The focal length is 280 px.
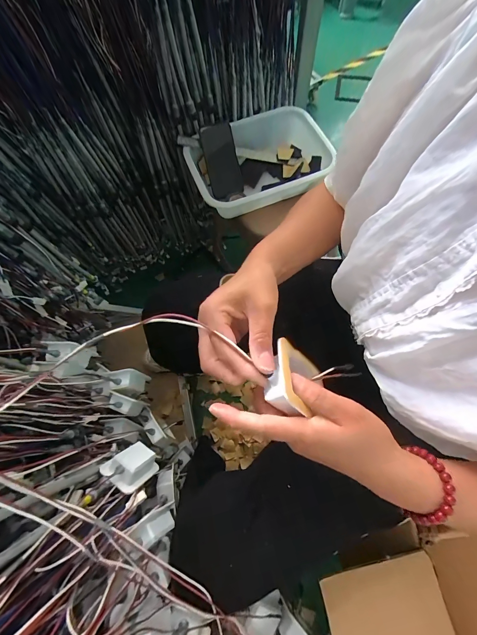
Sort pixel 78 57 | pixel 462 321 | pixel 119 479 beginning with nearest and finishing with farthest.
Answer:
pixel 462 321
pixel 119 479
pixel 78 57

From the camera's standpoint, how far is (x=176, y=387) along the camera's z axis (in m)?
0.903

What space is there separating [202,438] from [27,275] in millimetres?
588

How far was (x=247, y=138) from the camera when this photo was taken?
713 millimetres

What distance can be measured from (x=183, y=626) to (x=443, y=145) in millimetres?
572

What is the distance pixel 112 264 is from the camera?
0.949 metres

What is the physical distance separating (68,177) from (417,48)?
71.1 centimetres

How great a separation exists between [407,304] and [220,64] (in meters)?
0.703

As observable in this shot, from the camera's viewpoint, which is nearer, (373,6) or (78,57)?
(78,57)

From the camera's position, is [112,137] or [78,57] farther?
[112,137]

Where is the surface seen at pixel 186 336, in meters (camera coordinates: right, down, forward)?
(-0.177, 0.067, 0.953)

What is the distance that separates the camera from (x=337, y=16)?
1.614 m

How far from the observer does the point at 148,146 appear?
2.395ft

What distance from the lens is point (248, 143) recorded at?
72.0 centimetres

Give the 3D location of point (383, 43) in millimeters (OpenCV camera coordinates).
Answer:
(939, -1772, 1794)

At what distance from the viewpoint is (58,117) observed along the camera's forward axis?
1.832 feet

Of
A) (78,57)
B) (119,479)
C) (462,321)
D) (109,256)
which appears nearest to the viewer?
(462,321)

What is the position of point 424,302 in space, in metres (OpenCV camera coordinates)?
(0.156, -0.012, 0.232)

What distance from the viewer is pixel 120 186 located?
74.8cm

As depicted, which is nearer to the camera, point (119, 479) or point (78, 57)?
point (119, 479)

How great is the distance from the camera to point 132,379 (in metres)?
0.519

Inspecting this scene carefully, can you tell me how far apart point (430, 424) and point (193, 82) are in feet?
2.495

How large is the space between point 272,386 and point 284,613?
1.265 ft
